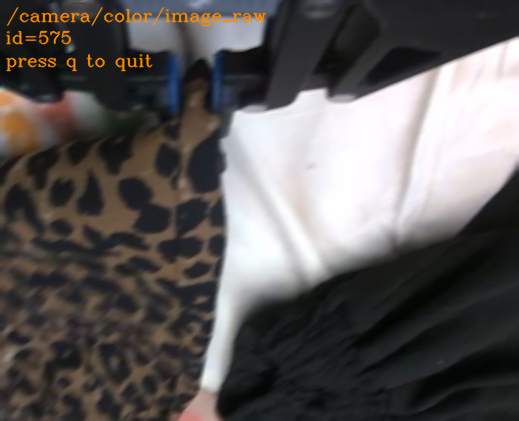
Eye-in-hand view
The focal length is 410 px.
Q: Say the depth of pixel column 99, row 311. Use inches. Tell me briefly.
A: Estimated at 8 inches.
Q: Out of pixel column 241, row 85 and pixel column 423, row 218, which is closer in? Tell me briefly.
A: I'd say pixel column 241, row 85.
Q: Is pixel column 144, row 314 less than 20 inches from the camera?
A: Yep.
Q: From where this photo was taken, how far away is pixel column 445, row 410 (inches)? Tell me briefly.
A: 9 inches.
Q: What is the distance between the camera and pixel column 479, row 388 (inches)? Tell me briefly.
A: Maybe 8 inches.
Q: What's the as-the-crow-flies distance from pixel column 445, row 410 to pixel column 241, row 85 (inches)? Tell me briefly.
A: Somewhere around 9 inches.
